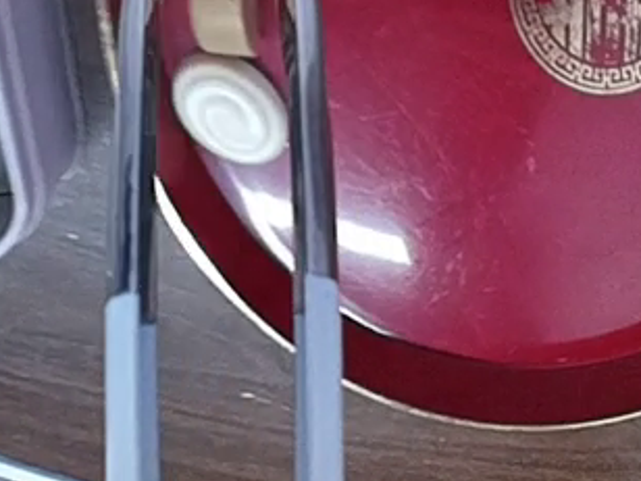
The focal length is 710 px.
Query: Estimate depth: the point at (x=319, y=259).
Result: 8.4 centimeters
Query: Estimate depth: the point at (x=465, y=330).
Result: 25.1 centimeters
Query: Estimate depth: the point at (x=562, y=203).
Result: 23.0 centimeters
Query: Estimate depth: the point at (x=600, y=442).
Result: 28.6 centimeters
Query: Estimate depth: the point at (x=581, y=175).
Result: 22.6 centimeters
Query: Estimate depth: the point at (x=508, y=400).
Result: 25.1 centimeters
